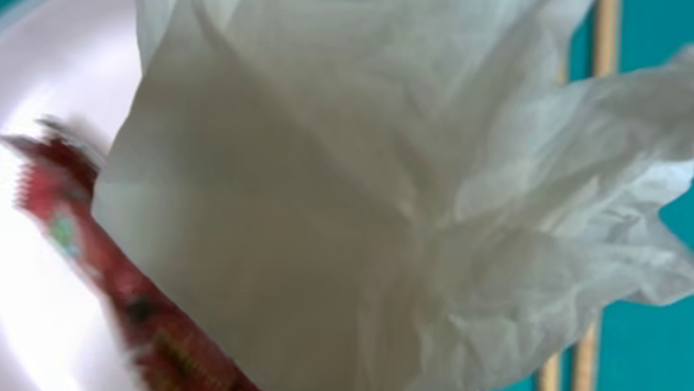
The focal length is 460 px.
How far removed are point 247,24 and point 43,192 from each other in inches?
3.28

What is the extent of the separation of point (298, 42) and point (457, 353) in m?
0.121

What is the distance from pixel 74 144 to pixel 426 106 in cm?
11.6

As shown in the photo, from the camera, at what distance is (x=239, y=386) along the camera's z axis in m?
0.143

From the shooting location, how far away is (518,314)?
166mm

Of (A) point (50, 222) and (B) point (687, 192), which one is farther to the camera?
(B) point (687, 192)

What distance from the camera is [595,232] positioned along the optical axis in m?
0.166

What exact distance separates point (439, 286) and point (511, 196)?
0.042 metres

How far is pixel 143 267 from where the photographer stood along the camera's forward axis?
14.1 cm

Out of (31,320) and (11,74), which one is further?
(31,320)

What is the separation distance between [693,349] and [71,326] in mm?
240

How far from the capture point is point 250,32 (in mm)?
149

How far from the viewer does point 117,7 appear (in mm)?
132

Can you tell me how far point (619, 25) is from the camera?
0.158 meters

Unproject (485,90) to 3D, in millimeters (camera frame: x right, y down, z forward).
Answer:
(49, -37, 161)

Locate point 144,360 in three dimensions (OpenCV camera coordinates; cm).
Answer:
(-6.3, 5.1, 13.8)

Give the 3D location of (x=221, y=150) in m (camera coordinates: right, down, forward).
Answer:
(-0.040, -0.014, 0.147)

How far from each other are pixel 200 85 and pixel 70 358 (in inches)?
4.34

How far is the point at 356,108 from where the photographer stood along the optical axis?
157 millimetres

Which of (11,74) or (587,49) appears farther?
(587,49)

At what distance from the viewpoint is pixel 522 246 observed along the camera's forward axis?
0.533 ft
